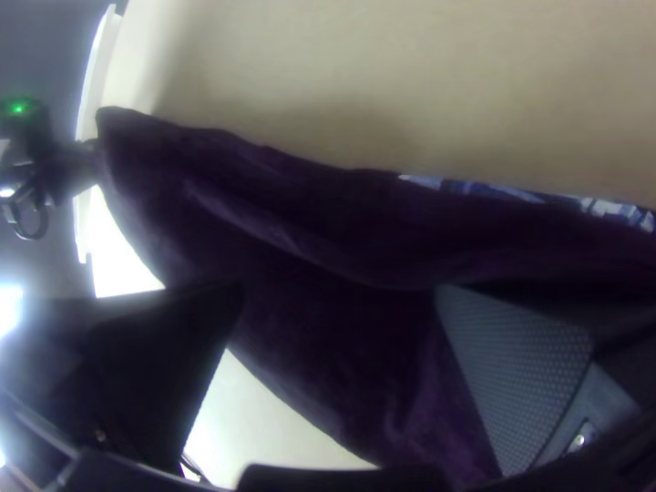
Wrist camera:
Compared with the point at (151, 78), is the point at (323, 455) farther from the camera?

No

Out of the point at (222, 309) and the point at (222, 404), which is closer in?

point at (222, 309)

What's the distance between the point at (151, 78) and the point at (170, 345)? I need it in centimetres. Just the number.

19.3

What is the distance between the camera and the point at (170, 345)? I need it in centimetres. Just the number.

6.8

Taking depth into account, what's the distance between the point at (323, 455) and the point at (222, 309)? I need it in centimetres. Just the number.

10.6

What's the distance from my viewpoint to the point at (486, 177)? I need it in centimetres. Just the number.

7.7

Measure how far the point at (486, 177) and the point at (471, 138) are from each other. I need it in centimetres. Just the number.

1.3

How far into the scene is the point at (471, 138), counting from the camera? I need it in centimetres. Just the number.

8.1

